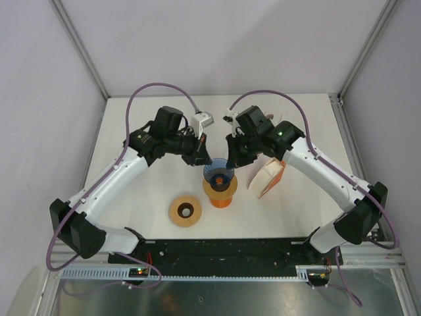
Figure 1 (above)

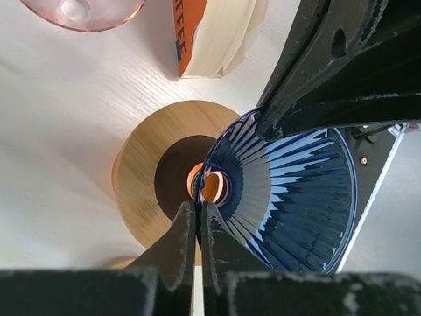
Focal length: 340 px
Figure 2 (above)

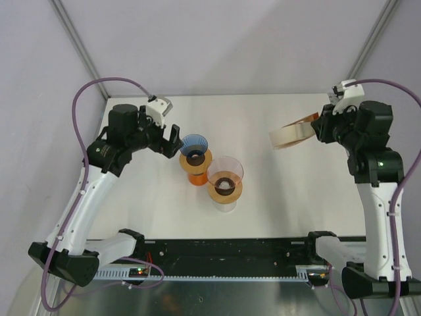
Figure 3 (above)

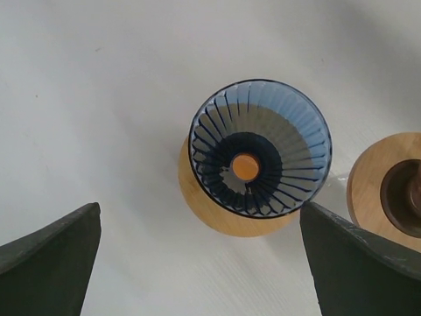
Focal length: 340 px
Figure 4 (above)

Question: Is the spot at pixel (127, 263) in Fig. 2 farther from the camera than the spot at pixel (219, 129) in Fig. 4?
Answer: Yep

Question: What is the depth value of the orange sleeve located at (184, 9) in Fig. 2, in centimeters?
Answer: 35.6

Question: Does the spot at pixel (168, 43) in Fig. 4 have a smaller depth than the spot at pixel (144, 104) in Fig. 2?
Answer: Nope

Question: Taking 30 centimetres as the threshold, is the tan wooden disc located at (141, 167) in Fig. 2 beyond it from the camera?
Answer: Nope

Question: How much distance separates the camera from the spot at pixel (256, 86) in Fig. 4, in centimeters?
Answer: 24.1

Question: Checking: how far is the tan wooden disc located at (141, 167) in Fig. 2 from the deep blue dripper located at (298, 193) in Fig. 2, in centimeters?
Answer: 10.6

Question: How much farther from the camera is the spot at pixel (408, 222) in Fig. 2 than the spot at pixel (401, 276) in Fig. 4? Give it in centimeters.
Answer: 45.9

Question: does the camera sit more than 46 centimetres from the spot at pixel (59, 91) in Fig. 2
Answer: Nope

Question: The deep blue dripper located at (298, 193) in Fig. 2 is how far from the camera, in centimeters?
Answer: 19.3

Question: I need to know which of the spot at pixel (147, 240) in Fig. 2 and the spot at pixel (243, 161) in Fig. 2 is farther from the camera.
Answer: spot at pixel (147, 240) in Fig. 2

